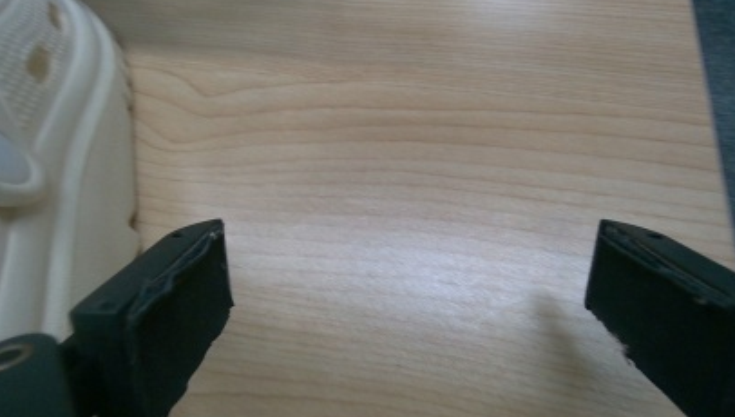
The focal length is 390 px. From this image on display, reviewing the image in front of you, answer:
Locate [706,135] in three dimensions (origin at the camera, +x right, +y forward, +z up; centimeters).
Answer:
(11.7, 13.4, 2.5)

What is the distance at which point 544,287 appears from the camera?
118 mm

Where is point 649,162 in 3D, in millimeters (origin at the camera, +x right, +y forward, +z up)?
(96, 132, 16)

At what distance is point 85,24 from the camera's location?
0.169m

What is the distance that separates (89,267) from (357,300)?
75 millimetres

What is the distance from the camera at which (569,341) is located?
110 mm

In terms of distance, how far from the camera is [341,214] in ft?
0.444

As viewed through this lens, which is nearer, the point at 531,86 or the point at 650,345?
the point at 650,345

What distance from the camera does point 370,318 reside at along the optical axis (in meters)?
0.119

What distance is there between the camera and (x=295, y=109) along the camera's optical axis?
15.9 cm

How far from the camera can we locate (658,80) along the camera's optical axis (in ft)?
0.479

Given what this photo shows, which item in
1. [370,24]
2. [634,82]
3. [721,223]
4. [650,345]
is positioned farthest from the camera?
[370,24]

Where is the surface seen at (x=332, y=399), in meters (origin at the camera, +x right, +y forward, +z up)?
(-0.010, 0.110, -0.054)

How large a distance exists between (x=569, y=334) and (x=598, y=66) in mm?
106

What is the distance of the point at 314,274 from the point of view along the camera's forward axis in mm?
127

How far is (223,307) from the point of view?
8.7cm

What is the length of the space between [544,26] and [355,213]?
4.51 inches

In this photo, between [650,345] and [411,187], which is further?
[411,187]

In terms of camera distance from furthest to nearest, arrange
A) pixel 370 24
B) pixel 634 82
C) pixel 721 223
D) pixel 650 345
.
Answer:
pixel 370 24 → pixel 634 82 → pixel 721 223 → pixel 650 345

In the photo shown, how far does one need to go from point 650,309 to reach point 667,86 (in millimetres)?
114

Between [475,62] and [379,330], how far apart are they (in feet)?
0.369
